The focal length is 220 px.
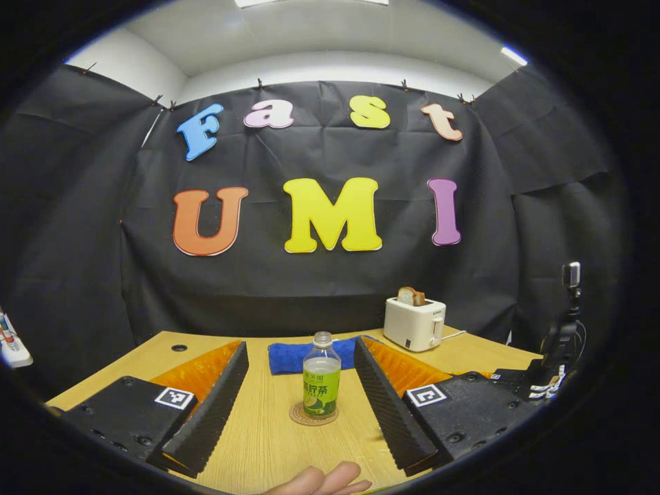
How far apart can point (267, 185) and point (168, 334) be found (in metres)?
0.71

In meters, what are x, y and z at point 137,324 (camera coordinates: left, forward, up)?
(0.727, 0.539, -0.345)

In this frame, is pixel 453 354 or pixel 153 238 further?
pixel 153 238

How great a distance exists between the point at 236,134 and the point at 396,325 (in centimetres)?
99.0

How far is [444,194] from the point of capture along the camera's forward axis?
74.0 cm

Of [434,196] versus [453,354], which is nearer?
[453,354]

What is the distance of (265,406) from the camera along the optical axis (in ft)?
0.95

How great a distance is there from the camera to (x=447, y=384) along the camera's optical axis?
0.227 feet

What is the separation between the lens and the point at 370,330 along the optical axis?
2.390ft

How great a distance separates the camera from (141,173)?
1.984ft

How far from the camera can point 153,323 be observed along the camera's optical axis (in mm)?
583

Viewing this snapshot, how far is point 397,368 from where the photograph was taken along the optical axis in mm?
104

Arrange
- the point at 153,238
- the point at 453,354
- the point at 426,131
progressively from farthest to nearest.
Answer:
the point at 426,131
the point at 153,238
the point at 453,354

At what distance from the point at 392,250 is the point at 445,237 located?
23.1 centimetres

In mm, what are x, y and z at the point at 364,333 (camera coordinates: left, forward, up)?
(-130, 702, -339)

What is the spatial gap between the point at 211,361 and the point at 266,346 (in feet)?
1.81

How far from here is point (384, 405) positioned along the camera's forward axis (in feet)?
0.25
